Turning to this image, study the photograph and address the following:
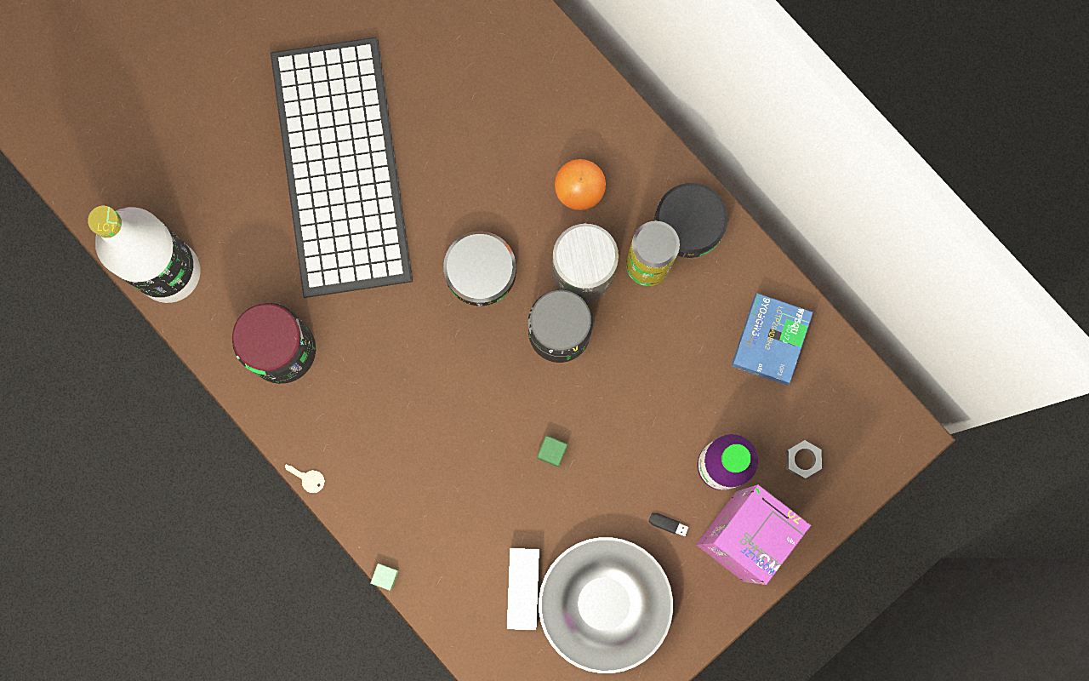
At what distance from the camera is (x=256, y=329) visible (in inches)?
72.27

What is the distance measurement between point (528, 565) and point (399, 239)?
1.355ft

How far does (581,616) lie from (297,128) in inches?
26.28

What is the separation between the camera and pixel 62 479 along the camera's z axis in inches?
101.38

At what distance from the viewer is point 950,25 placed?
105.44 inches

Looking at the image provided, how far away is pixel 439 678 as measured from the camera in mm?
2539

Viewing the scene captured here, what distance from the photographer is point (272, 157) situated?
1986mm

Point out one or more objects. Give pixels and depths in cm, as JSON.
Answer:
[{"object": "cube", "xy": [384, 576], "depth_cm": 189.9}, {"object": "block", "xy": [522, 589], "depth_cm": 188.1}]

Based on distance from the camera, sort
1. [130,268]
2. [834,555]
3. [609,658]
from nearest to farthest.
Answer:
[130,268], [609,658], [834,555]

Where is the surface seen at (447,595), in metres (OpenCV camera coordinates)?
(-0.112, 0.296, 1.920)

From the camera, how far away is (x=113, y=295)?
2.613 meters

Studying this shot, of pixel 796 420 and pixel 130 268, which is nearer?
pixel 130 268

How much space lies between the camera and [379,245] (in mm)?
1959

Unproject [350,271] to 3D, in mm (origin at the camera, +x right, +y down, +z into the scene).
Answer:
(-228, -81, 1951)

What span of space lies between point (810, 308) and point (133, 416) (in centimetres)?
115.5

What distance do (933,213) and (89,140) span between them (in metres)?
1.010

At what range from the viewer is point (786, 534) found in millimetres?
1738

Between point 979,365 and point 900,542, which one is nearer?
point 979,365
